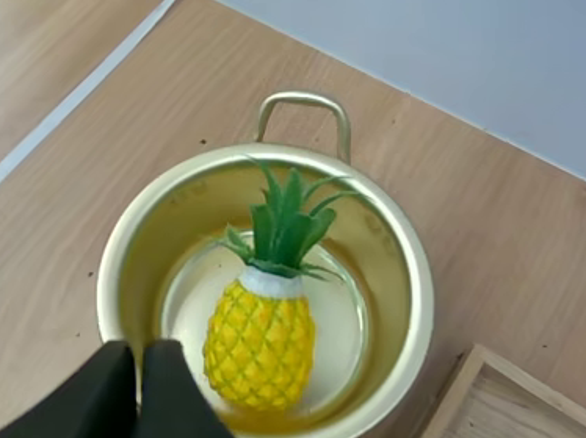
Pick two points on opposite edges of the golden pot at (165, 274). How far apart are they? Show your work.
True size: about 16.4 cm
Edges: (180, 165), (370, 427)
Size in pixels = sqrt((370 - 180)^2 + (427 - 165)^2) = 324 px
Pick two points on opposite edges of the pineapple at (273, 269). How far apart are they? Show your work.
True size: about 12.6 cm
Edges: (243, 408), (295, 169)
Size in pixels = sqrt((295 - 243)^2 + (408 - 169)^2) = 245 px
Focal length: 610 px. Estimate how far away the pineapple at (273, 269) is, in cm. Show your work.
Depth = focal length * true size / size in pixels = 610 * 12.6 / 245 = 31.4 cm
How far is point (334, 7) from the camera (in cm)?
41.8
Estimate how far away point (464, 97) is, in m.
0.41
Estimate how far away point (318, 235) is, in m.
0.31
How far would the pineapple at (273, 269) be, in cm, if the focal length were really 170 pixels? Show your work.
Depth = focal length * true size / size in pixels = 170 * 12.6 / 245 = 8.7 cm
